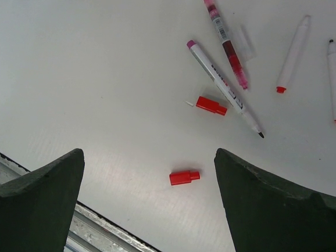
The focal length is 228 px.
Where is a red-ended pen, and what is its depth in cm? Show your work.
Pixel: (292, 52)
Edges: (280, 93), (308, 15)
Size in pixels = √((308 − 280)² + (93 − 15)²) = 83 px
Actual size ≈ 8.6 cm
Depth = focal length × actual size / size in pixels = 228 × 8.6 / 83 = 23.6 cm
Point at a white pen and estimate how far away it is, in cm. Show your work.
Pixel: (222, 87)
Edges: (189, 42), (263, 137)
Size in pixels = √((263 − 189)² + (137 − 42)²) = 120 px
Actual size ≈ 13.5 cm
Depth = focal length × actual size / size in pixels = 228 × 13.5 / 120 = 25.6 cm
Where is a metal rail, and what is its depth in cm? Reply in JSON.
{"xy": [109, 241], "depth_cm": 29.2}
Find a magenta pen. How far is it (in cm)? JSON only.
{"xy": [225, 41], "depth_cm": 25.1}
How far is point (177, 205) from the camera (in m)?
0.269
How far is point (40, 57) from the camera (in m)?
0.327
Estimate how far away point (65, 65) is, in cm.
31.5
